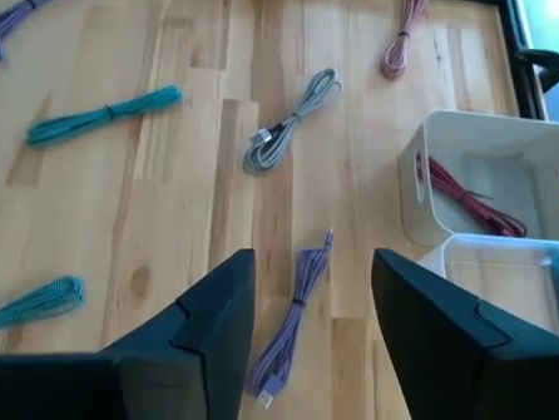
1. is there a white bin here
yes
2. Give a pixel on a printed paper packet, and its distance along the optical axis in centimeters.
No printed paper packet in view, so I can't say.
